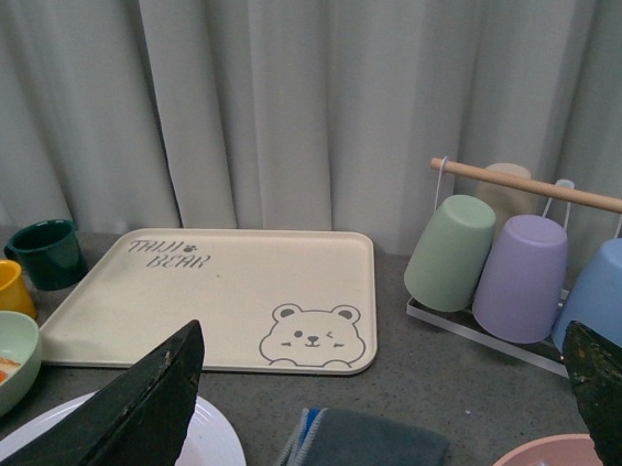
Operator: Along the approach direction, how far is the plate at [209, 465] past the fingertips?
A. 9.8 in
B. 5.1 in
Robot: B
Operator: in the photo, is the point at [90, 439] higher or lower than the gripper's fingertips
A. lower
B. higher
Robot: A
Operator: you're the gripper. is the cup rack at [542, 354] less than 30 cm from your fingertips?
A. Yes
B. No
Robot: B
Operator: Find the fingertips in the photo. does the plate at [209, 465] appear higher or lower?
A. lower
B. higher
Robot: A
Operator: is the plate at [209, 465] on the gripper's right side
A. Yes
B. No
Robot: B
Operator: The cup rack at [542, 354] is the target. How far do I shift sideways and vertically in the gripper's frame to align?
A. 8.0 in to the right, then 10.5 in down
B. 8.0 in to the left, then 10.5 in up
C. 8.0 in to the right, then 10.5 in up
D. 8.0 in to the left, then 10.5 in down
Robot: A
